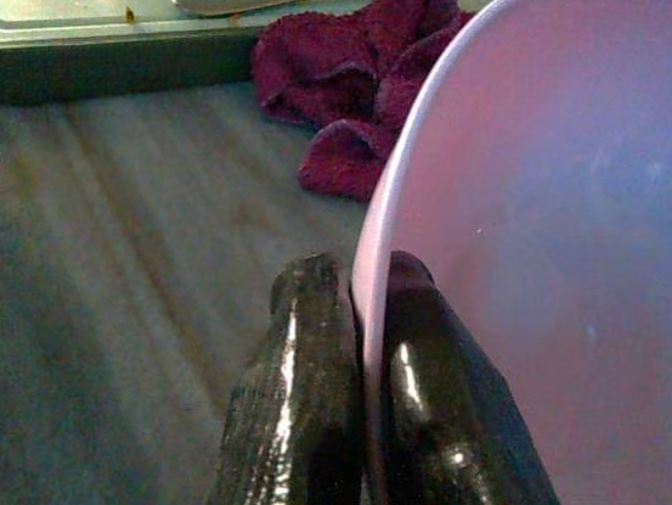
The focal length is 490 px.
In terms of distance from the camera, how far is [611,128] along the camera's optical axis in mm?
129

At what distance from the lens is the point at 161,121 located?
19.5cm

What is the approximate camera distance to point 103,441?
0.385 feet

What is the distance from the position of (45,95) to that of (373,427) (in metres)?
0.20

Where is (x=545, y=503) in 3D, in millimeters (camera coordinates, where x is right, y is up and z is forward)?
(23, -27, 53)

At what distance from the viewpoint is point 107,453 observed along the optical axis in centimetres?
11.6

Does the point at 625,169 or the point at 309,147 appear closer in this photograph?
the point at 625,169

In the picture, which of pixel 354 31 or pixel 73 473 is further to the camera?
pixel 354 31

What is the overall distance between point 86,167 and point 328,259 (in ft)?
0.42

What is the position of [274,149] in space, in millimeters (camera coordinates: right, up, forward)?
(-25, 41, 194)

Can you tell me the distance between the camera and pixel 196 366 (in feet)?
0.43

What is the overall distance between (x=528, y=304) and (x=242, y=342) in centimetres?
8.0

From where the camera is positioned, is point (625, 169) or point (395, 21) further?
point (395, 21)

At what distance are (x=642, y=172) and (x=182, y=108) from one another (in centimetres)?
16.6

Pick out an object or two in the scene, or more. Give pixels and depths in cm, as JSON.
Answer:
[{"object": "lavender bowl", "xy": [563, 271], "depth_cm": 13.7}]

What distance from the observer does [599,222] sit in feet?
0.46

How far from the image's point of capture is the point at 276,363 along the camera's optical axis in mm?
64

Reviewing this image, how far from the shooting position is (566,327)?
0.14m
